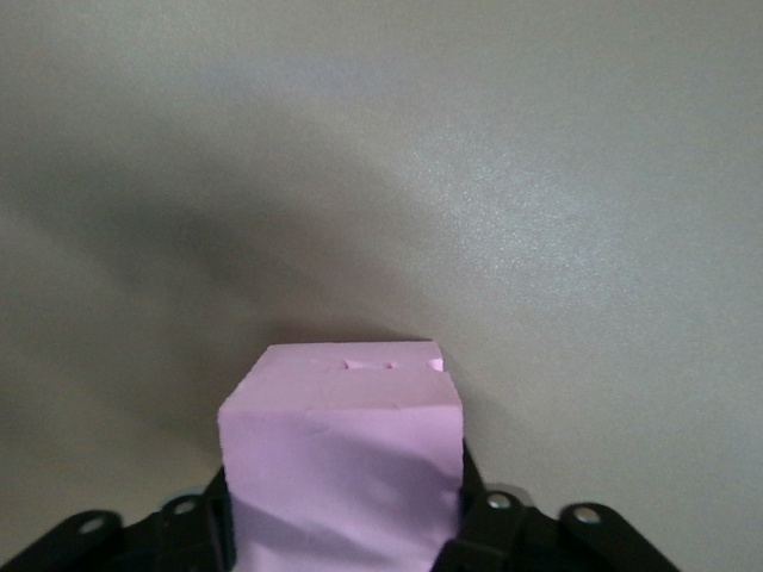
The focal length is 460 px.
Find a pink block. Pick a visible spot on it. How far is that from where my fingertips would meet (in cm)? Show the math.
Where the fingertips would meet: at (353, 455), depth ≈ 16.4 cm
Pink block: at (342, 434), depth ≈ 11.5 cm
Forward = object depth - fingertip depth = 11.5 - 16.4 = -4.9 cm
Right of the fingertips ≈ 0.0 cm
Down from the fingertips ≈ -2.3 cm
Straight-line distance = √(forward² + right² + down²) = √((-4.9)² + 0.0² + (-2.3)²) = 5.4 cm
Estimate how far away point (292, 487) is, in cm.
11.7
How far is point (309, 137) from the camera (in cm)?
15.8
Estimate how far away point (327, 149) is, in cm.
15.8
